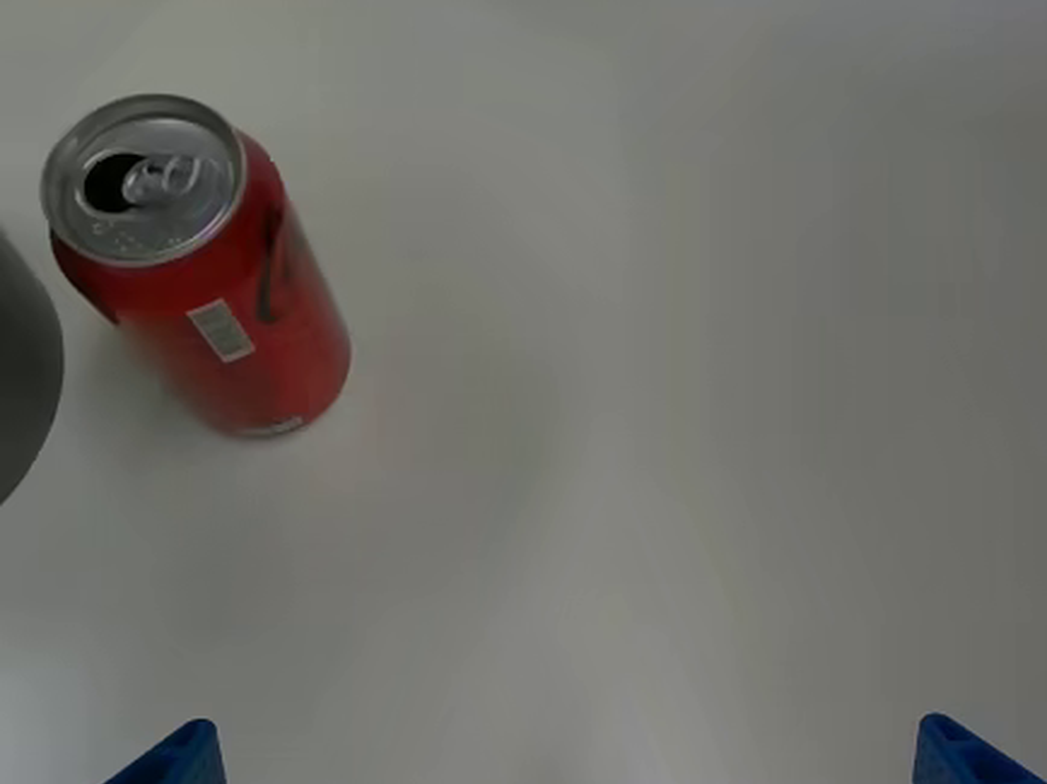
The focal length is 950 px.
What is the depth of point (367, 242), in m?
0.385
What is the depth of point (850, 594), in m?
0.341
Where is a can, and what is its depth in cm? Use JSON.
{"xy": [174, 225], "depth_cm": 24.9}
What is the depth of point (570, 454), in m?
0.356
